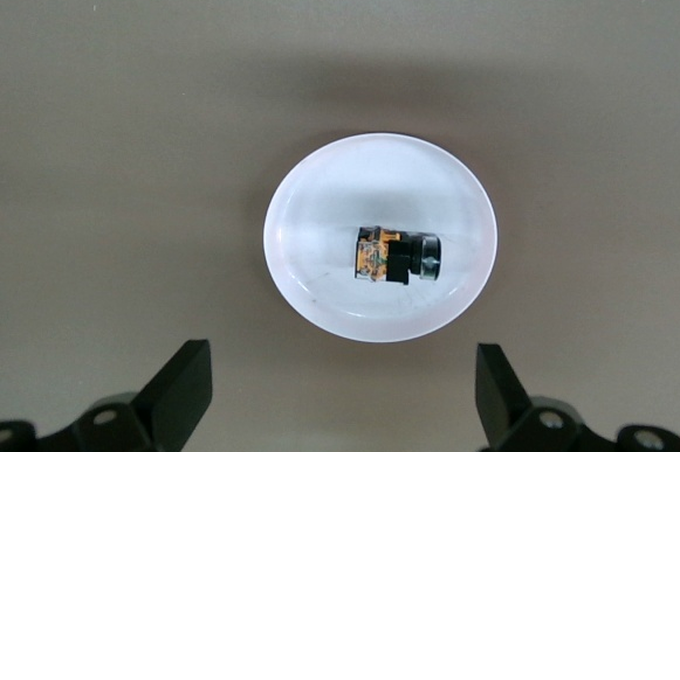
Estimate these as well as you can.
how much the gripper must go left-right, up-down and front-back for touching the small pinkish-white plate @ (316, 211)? left 36 millimeters / up 18 millimeters / forward 208 millimeters
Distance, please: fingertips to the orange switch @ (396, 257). 188 millimeters
